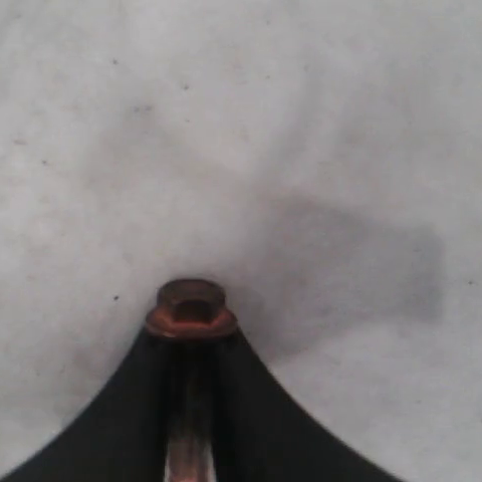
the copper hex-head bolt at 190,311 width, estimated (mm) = 17
